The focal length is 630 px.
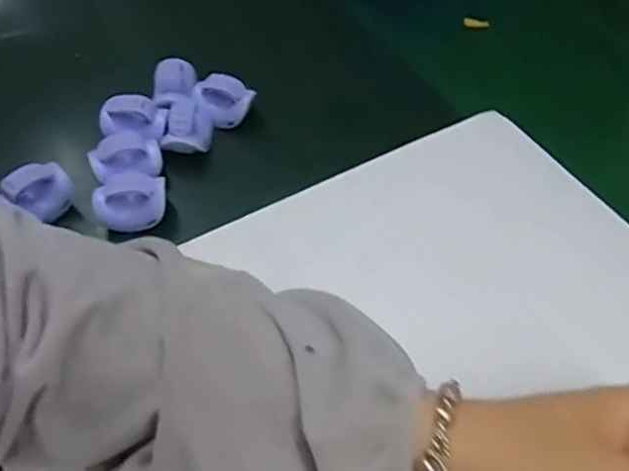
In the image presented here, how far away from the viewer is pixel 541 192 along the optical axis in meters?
0.580

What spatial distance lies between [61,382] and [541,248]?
477mm

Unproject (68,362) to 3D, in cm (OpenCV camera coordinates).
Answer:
(-9.6, 5.0, 25.1)

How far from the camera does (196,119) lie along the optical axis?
0.408 metres

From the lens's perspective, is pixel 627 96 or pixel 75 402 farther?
pixel 627 96

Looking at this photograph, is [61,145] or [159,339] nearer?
[159,339]

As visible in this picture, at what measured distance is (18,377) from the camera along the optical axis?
0.821ft

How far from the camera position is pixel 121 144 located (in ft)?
1.262

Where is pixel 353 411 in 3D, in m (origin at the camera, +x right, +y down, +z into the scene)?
(0.015, 0.066, 0.235)

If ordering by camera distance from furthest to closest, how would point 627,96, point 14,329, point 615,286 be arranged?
point 627,96 → point 615,286 → point 14,329

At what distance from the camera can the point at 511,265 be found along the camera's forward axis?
24.10 inches

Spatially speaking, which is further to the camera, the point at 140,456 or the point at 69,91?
the point at 69,91

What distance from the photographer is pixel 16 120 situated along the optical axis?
0.732 metres

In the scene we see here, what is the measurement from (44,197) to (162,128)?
84 mm

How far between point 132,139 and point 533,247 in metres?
0.397

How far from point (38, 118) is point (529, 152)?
54.1 cm

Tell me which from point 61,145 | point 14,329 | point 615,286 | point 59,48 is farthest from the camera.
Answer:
point 61,145

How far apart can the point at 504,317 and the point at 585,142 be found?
3.302 feet

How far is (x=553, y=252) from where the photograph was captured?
1.967 ft

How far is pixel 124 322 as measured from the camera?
0.254 m

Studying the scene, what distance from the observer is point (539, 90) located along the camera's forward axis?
1455 mm

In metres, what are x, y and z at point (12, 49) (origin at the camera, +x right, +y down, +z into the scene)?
(-0.299, -0.185, 0.641)
